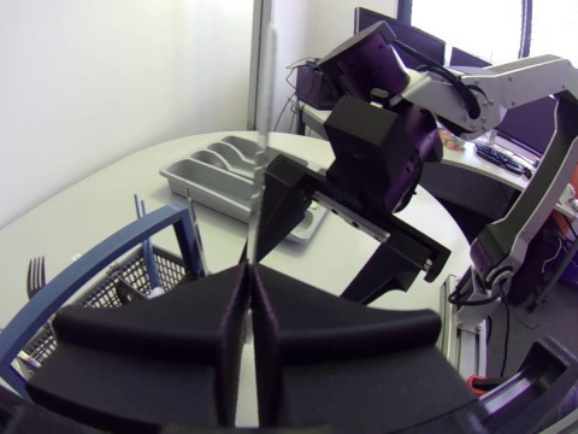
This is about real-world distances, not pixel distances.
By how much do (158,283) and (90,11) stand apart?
68.5 centimetres

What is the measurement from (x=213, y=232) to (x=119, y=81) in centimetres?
53.2

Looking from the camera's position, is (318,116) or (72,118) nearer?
(72,118)

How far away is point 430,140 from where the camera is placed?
202 millimetres

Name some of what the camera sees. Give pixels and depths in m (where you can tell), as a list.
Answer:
- grey organizer (217,181): 0.604 m
- knife (260,153)

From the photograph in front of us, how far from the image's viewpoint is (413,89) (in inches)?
6.93

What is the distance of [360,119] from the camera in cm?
14.6

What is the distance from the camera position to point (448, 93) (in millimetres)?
168

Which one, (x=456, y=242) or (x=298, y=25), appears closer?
(x=456, y=242)

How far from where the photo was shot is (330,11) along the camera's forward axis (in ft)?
5.391

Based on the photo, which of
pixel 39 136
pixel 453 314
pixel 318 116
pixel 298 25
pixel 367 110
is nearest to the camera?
pixel 367 110

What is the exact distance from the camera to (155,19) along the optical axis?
0.601m

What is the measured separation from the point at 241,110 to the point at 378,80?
118.3 centimetres

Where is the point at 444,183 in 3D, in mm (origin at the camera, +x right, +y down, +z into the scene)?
(1364, -255, 2083)

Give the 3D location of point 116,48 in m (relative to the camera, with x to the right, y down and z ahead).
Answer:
(-0.459, -0.461, 0.531)

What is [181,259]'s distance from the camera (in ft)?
0.944

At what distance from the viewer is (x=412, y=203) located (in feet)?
2.263

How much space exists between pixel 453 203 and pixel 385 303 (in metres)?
2.190
